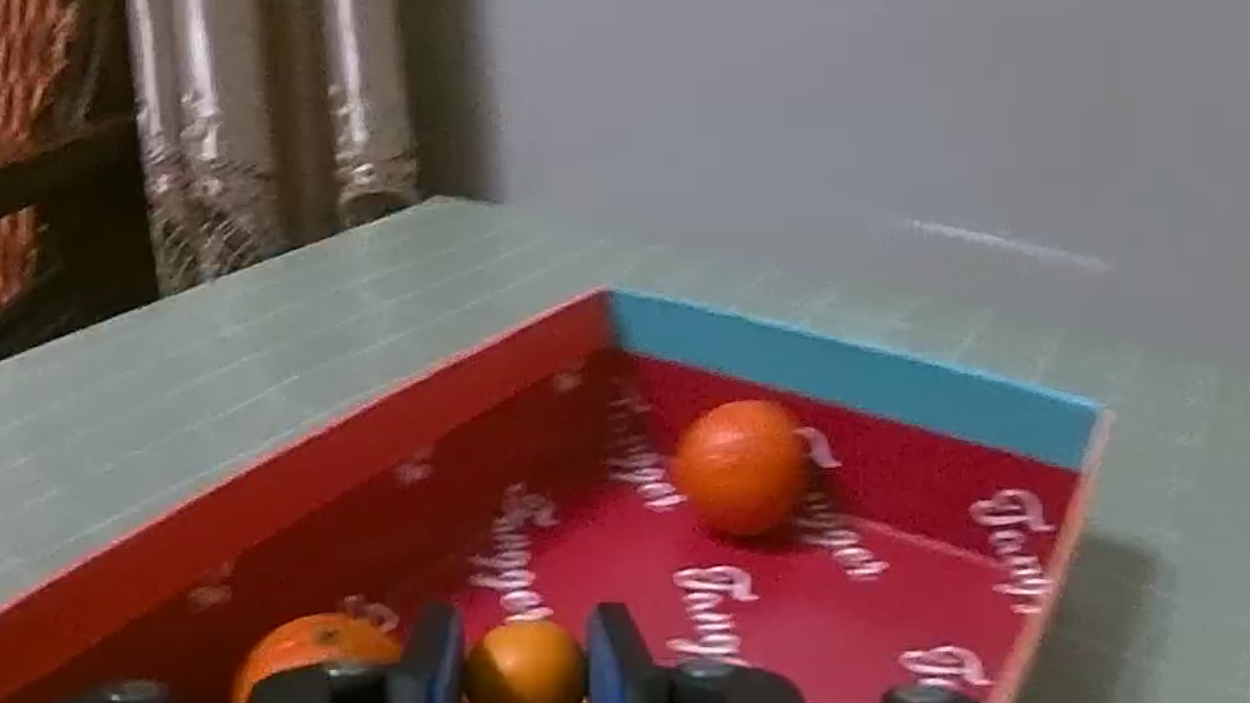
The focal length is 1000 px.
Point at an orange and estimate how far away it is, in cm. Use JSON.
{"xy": [737, 469], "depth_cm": 27.5}
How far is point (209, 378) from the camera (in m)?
0.43
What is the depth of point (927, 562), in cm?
27.1
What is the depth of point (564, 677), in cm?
12.8
